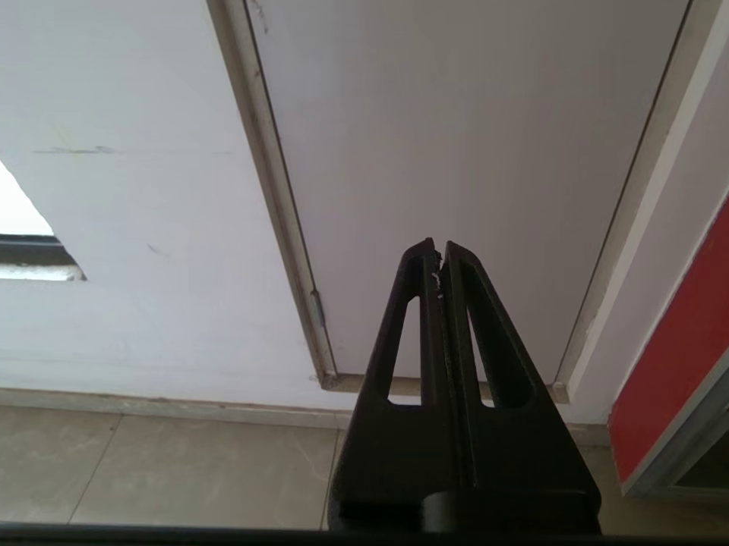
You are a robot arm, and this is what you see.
**Distance of the white panel near 454,152 from the lens (millimetres)? Number only.**
697

**For this image, determine the depth of the spot at 471,28. [millimetres] Number only.**
574

**Report the depth value at the spot at 9,404. [millimetres] Number only.**
1448

**Identify whichever of the spot at 676,377 and the spot at 702,73 lies farther from the camera.**
spot at 676,377

**Taking depth into account, what's the distance between the white panel near 454,152 and the spot at 676,377 (millimetres)? Number only.**
509

